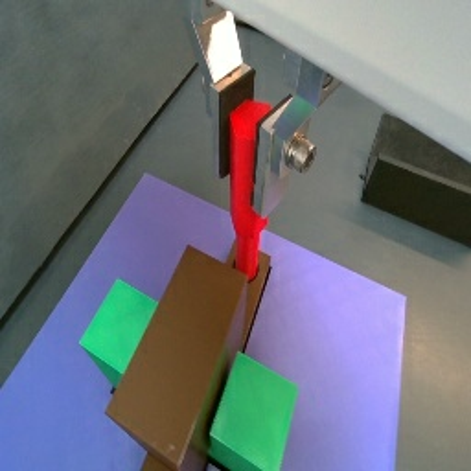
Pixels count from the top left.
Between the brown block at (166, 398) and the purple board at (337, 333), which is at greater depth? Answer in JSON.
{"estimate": "purple board"}

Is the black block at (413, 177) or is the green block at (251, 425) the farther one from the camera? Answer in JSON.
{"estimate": "black block"}

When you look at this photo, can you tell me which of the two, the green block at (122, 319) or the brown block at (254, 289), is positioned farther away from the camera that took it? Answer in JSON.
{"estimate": "brown block"}

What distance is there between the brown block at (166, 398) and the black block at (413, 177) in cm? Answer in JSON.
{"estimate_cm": 28.9}

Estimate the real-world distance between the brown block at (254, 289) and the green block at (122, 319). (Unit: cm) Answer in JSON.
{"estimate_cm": 9.4}

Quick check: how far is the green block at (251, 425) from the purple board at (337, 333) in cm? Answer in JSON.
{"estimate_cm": 10.3}

